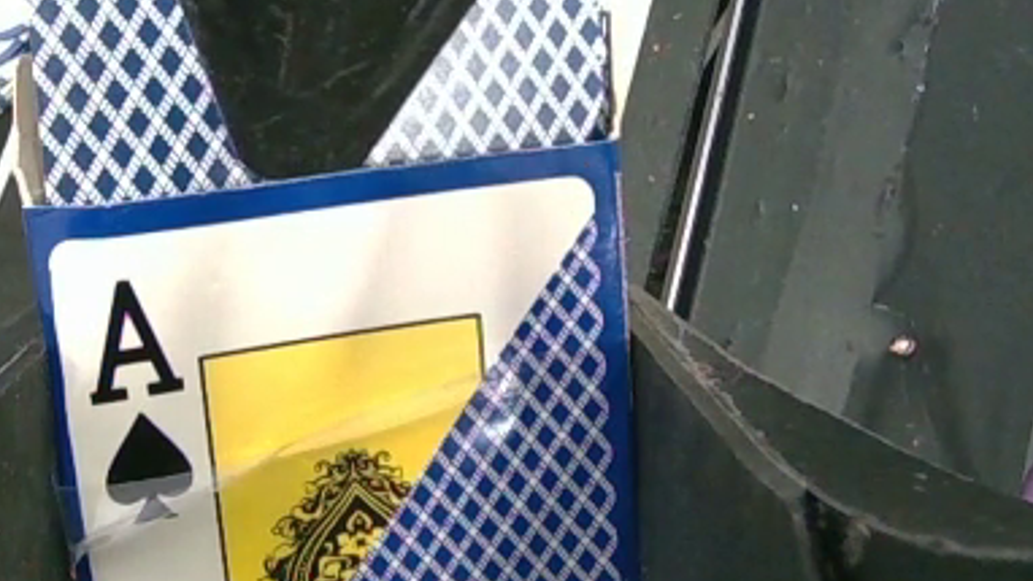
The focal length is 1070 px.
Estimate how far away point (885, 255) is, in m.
0.37
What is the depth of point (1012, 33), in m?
0.38
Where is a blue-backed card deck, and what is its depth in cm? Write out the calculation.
Position in the image: (347, 463)
Opposite edges: (52, 364), (622, 333)
Apparent size = sqrt((622 - 52)^2 + (364 - 333)^2) = 571 px
Physical size: about 6.3 cm
Depth = focal length * physical size / apparent size = 1070 * 6.3 / 571 = 11.8 cm
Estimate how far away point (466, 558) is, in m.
0.12
